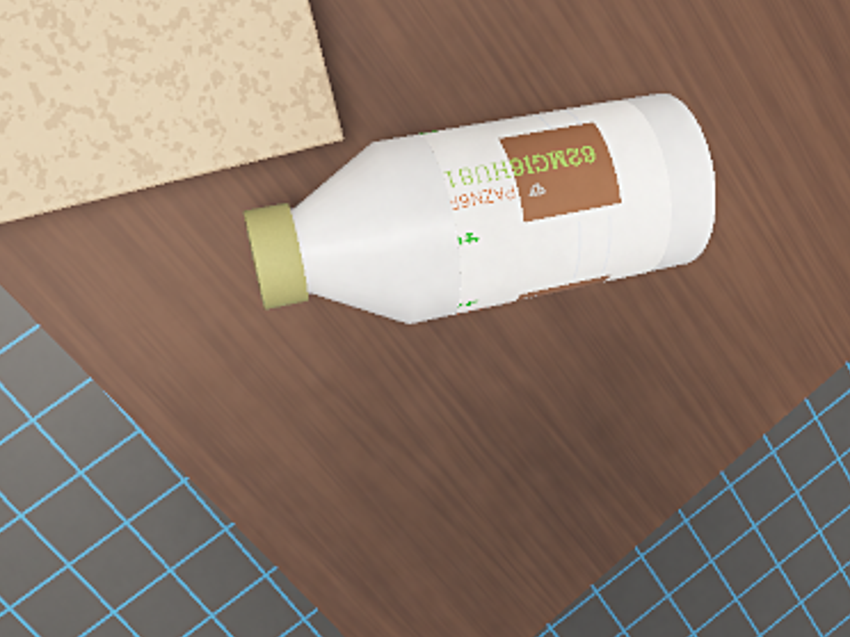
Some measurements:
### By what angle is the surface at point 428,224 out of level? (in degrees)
9°.

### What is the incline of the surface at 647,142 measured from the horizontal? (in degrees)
34°.

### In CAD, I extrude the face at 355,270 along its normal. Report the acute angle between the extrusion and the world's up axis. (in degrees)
34°.

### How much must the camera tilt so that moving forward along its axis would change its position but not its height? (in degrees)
72°.

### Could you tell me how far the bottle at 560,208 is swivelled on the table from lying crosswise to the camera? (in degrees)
10°.

